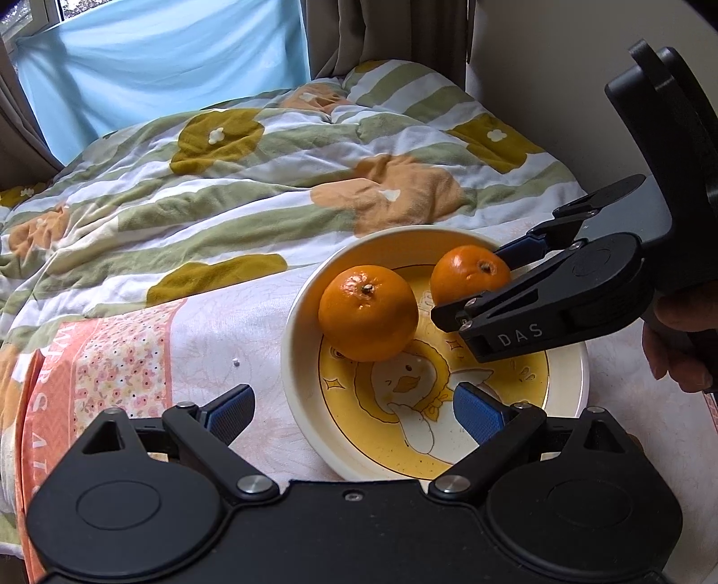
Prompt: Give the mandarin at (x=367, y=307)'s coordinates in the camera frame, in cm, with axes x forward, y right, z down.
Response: (19.1, 0.8, -0.3)

